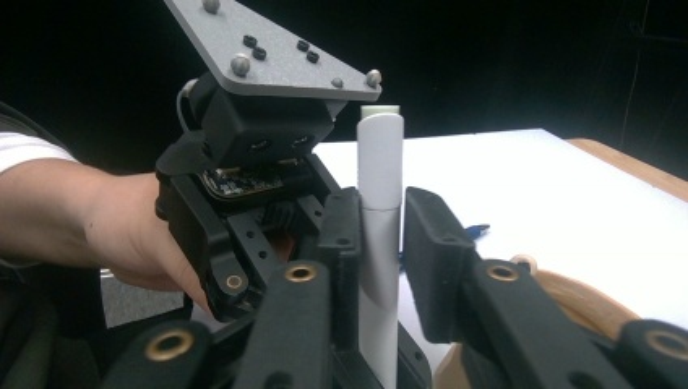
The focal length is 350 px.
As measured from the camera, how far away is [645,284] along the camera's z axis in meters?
0.274

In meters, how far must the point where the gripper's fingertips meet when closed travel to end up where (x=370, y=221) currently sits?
0.021

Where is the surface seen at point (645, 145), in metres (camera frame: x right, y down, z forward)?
(1.062, -0.175, 1.238)

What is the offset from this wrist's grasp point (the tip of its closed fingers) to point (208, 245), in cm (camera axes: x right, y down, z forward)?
(-5.6, 1.1, 1.0)

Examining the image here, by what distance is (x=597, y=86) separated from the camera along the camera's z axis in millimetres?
1256

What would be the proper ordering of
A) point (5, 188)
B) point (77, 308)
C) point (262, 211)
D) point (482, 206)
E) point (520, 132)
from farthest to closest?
point (520, 132)
point (77, 308)
point (482, 206)
point (5, 188)
point (262, 211)

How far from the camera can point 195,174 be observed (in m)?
0.139

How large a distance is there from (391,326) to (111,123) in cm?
103.1

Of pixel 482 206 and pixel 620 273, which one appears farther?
pixel 482 206

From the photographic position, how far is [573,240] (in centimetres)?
32.2

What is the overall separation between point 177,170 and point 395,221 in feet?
0.301

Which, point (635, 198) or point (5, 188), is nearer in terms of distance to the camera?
point (5, 188)

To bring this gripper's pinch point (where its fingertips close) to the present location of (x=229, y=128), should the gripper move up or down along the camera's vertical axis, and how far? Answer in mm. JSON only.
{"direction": "up", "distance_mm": 29}

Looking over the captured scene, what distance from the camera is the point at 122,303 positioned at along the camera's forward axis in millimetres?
1080

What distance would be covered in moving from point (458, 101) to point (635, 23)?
0.623m

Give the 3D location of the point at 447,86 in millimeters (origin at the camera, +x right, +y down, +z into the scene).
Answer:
(334, -352, 1149)

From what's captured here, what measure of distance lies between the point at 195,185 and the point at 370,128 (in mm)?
82

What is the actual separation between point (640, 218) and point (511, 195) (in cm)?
12.1

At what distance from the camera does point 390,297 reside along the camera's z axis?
93mm

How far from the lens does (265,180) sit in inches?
5.89

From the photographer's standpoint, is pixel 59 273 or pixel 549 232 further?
pixel 59 273

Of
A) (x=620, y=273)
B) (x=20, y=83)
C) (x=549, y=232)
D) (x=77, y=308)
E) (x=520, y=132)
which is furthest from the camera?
(x=20, y=83)

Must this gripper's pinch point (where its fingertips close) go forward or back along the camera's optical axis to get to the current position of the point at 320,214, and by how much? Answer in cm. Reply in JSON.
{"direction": "forward", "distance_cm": 4.6}

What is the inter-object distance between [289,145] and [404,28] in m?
1.016

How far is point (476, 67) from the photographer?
1.149 meters

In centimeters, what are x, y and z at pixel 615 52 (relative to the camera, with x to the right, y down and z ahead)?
(92.8, -48.6, 119.8)

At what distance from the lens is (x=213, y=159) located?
136 mm
